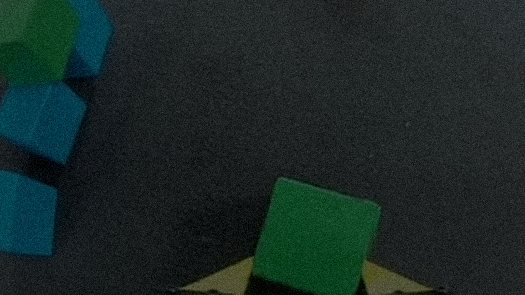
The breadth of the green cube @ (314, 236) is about 3.1 cm.
